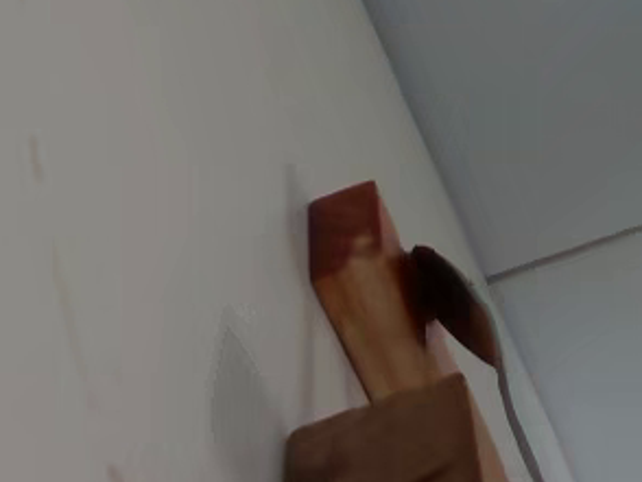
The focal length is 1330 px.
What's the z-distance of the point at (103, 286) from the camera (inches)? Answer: It's about 6.9 inches away.
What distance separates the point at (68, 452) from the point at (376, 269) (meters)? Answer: I'd say 0.144 meters.
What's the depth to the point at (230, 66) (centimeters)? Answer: It's roughly 29.7 centimeters from the lens.
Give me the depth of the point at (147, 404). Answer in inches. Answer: Around 6.9 inches.
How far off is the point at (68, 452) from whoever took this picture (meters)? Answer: It's roughly 0.149 meters from the lens.
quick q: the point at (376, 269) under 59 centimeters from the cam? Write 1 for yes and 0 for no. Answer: 1
